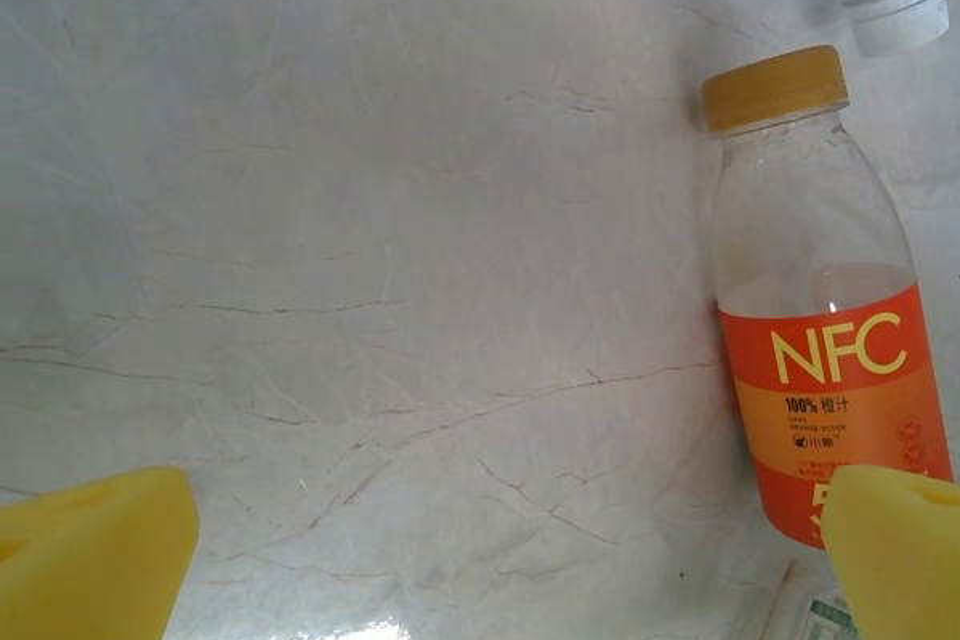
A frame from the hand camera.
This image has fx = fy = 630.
I need to know whether the orange nfc bottle located at (827,372) is less than 9.8 cm from the hand's fingertips. -> No
